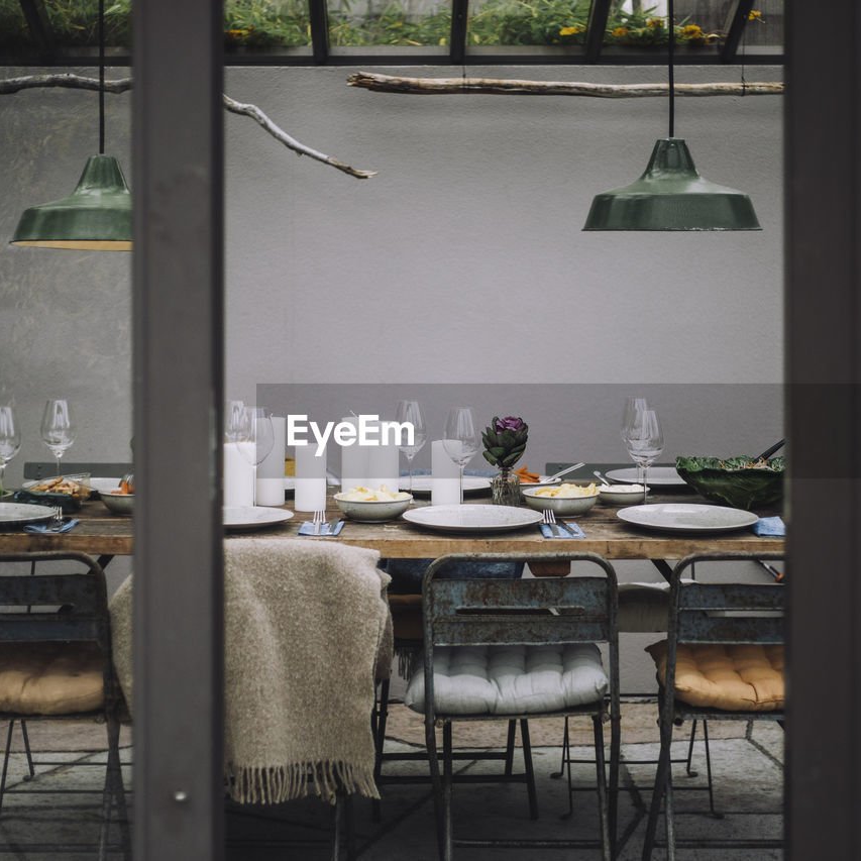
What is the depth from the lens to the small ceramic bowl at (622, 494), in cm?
308.6
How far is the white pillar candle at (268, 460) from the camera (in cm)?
300.0
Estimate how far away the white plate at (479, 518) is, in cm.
270.5
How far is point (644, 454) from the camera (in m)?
2.930
